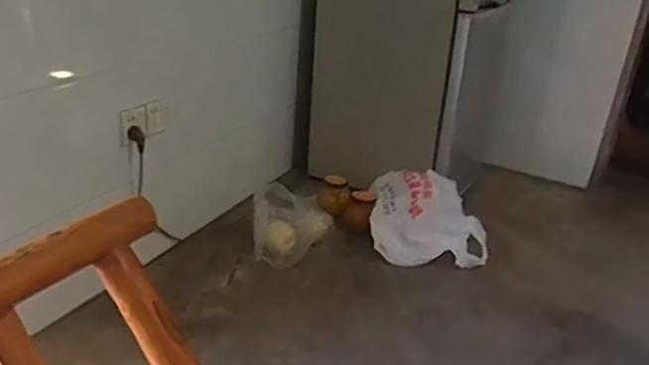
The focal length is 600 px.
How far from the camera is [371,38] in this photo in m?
2.060

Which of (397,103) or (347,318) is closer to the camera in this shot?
(347,318)

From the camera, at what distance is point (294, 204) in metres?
1.694

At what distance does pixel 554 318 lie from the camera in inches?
62.45

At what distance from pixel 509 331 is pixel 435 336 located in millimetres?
207

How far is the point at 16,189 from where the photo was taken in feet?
3.941

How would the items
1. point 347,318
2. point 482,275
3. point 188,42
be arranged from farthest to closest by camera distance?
1. point 188,42
2. point 482,275
3. point 347,318

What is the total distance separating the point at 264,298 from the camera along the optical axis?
1.651 m

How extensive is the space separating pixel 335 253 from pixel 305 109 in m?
0.631

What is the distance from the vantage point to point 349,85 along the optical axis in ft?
7.189

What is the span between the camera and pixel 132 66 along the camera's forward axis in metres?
1.988

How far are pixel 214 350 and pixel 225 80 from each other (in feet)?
3.412

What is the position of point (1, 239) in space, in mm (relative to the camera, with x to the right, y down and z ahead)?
(-627, 111, 1172)

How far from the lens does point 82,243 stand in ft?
1.654

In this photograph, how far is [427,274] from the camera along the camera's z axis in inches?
73.30

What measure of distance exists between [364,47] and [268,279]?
2.891ft

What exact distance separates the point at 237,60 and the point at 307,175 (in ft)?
1.703

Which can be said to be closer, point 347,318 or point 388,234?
point 347,318

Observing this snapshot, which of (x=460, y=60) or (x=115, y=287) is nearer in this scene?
(x=115, y=287)

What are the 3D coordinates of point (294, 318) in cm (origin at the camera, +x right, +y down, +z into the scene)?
(-7.9, 35.5, 157.2)

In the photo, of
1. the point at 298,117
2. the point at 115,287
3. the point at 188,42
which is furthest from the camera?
the point at 298,117

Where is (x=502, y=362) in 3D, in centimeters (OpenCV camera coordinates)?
(43.6, 44.1, 147.9)

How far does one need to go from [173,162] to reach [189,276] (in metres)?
0.472
